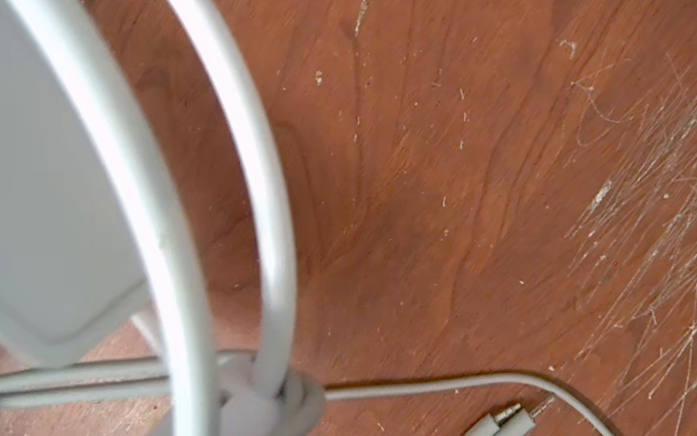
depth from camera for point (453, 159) 25.7 cm
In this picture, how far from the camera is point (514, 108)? 25.2 cm
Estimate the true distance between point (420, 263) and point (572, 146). 8.9 cm
